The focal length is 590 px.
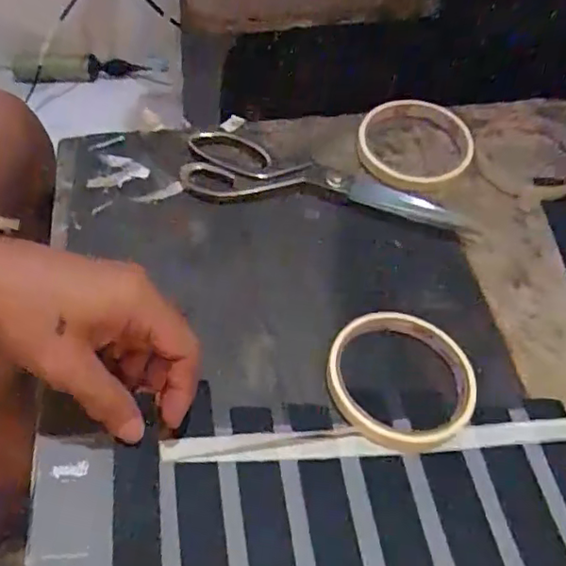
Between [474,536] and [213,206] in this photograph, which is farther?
[213,206]

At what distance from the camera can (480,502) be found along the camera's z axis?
35.7 centimetres

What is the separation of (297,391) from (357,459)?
0.053 metres

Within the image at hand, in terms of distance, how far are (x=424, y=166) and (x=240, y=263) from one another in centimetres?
19.7

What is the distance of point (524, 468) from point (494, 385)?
0.170 ft

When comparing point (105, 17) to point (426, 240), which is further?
point (105, 17)

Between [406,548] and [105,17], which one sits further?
[105,17]

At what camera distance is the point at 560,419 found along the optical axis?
39.5cm

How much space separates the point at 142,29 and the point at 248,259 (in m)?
0.775

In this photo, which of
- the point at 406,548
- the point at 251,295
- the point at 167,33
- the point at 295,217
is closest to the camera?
the point at 406,548

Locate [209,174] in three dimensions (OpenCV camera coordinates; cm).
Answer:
(-6.0, -8.7, 46.3)

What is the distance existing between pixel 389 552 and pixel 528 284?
0.711 ft

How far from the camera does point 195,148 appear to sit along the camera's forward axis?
1.543ft

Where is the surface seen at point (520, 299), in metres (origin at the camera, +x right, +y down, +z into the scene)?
(0.160, 0.011, 0.447)

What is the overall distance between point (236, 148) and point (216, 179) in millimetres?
34

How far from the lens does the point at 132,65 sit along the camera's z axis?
3.662 ft

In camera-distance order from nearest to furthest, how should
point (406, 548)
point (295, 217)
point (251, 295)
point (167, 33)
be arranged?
point (406, 548), point (251, 295), point (295, 217), point (167, 33)

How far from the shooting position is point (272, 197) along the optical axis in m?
0.459

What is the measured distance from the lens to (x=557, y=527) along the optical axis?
0.353m

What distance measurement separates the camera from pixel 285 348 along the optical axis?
39.1 cm

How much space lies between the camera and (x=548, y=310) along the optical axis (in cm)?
44.4

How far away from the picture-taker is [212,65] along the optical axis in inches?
31.28

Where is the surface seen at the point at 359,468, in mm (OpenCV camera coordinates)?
(41, 106, 353)
